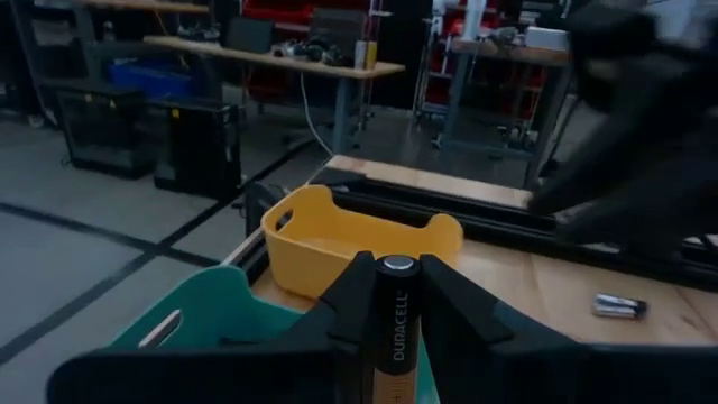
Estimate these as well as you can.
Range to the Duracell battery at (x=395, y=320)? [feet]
0.3

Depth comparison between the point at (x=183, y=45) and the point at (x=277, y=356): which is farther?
point at (x=183, y=45)

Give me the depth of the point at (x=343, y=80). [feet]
7.9

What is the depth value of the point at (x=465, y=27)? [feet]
6.7

